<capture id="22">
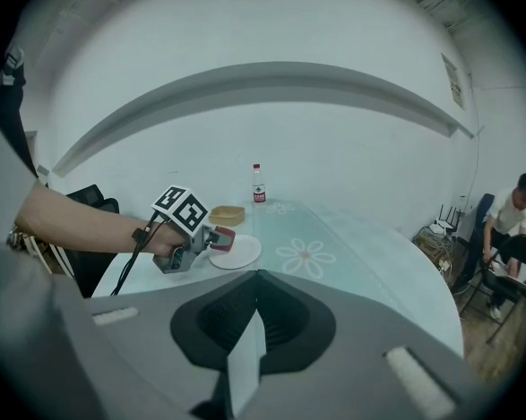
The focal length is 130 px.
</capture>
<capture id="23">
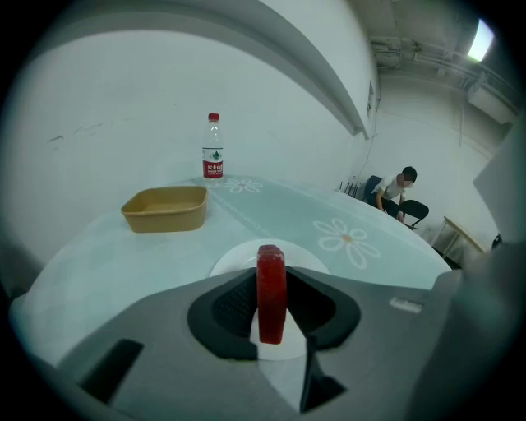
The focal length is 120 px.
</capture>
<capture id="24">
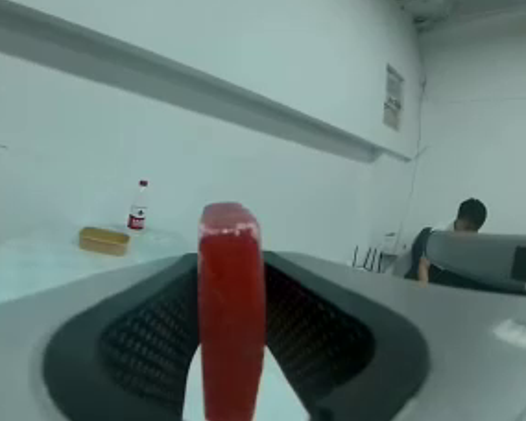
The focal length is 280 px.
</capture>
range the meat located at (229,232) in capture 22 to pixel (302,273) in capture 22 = 21.6 centimetres.
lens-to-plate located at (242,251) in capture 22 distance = 38.0 centimetres.
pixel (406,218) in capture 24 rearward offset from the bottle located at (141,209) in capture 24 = 184.7 centimetres.
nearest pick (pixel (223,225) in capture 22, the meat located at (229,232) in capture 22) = The meat located at (229,232) in capture 22.
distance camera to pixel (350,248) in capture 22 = 35.0 centimetres.
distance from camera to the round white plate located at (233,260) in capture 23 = 15.9 centimetres.
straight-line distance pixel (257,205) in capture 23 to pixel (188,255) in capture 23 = 20.3 centimetres.
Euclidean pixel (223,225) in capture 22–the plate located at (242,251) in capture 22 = 21.4 centimetres.
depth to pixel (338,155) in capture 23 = 134.5 centimetres.
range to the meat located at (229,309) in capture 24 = 8.9 centimetres.
